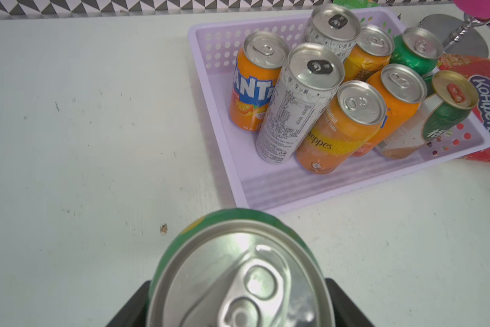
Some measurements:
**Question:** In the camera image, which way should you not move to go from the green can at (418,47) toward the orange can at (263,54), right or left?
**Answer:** right

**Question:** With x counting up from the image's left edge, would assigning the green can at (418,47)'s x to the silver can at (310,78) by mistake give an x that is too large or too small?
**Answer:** too large

